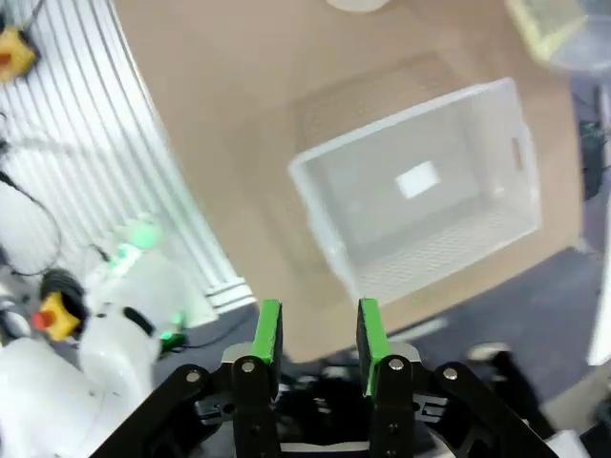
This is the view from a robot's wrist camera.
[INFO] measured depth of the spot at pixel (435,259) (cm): 45.2
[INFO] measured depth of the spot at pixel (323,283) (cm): 49.3
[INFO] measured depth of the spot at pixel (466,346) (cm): 178.2
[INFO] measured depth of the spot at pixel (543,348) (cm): 194.2
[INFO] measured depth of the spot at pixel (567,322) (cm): 187.4
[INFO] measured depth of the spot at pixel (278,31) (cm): 35.9
